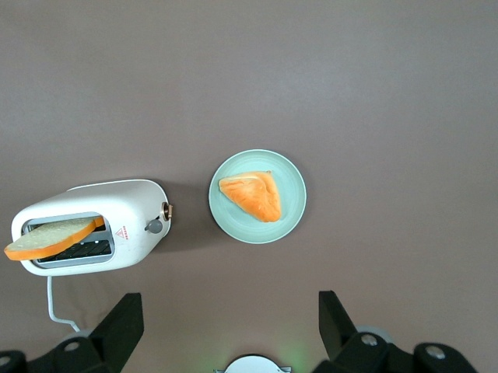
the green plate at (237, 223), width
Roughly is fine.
Around 20 cm

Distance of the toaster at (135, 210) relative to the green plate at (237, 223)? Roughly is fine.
Around 22 cm

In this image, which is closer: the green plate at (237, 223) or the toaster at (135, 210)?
The toaster

